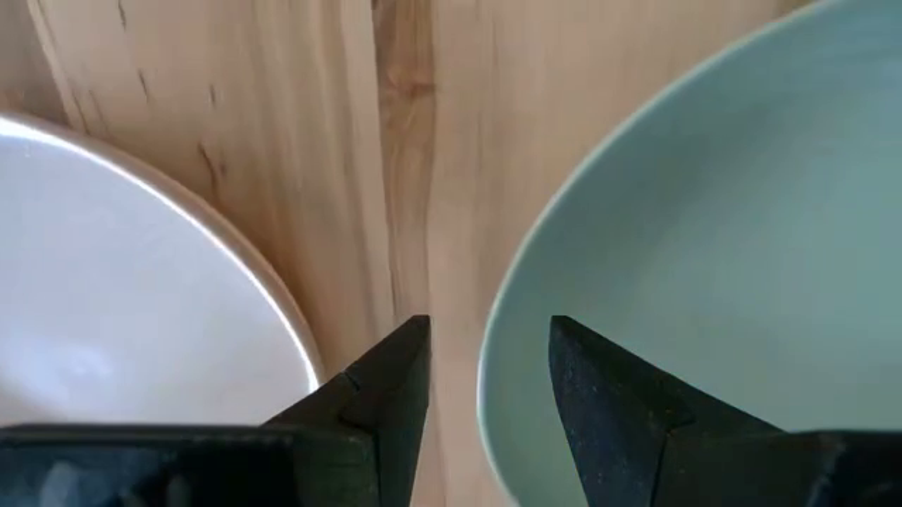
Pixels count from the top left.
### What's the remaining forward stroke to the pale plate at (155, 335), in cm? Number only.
4.1

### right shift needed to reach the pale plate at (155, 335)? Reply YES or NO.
NO

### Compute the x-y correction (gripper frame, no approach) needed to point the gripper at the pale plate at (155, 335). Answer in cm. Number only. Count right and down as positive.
(-11.4, 2.4)

